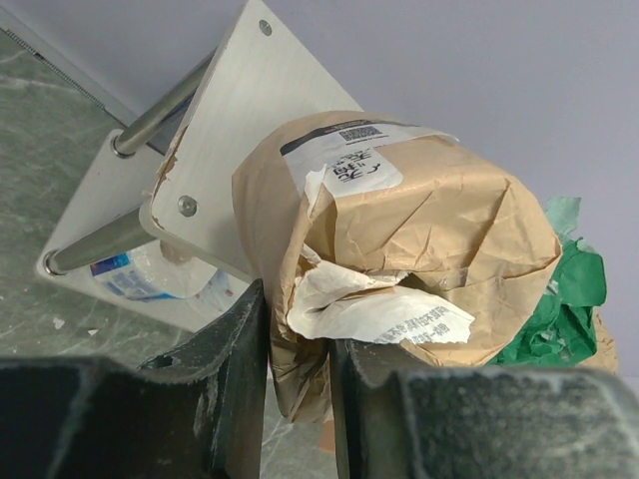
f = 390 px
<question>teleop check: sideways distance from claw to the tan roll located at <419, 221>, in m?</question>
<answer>0.027 m right.</answer>
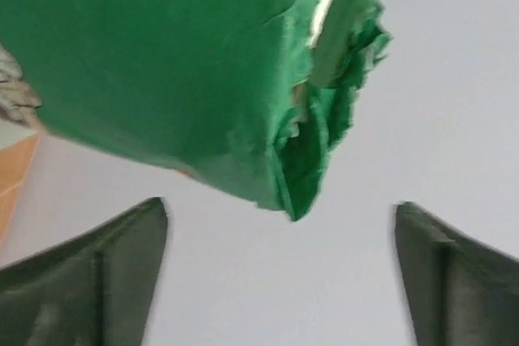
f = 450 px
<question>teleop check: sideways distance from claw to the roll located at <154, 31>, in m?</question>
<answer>0.037 m left.</answer>
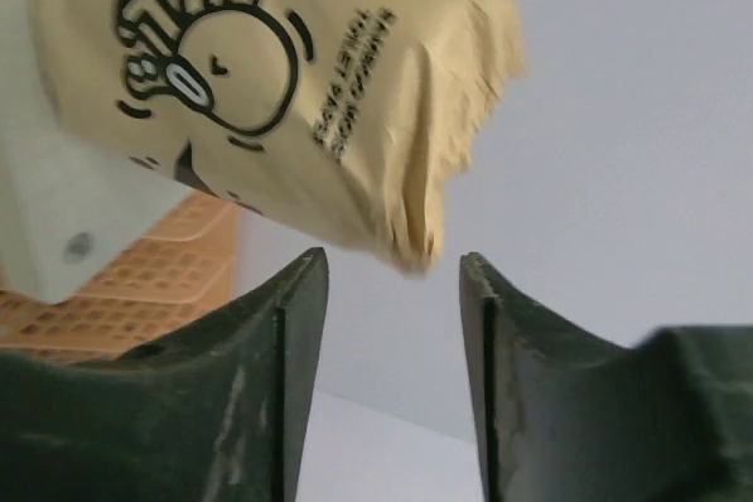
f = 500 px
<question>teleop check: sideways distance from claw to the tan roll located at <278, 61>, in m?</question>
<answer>0.032 m left.</answer>
